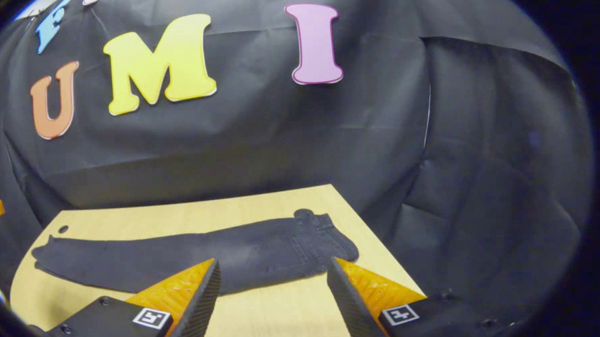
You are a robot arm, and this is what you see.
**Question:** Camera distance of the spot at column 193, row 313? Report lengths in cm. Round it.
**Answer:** roughly 7 centimeters

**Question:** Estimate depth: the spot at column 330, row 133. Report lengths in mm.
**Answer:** roughly 694 millimeters

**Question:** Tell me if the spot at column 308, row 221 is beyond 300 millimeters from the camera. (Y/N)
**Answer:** Y

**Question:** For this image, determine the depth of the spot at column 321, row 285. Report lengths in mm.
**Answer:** roughly 361 millimeters

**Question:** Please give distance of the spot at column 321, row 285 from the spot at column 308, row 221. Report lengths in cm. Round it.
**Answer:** roughly 20 centimeters

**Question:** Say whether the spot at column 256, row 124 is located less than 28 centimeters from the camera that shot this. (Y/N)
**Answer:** N

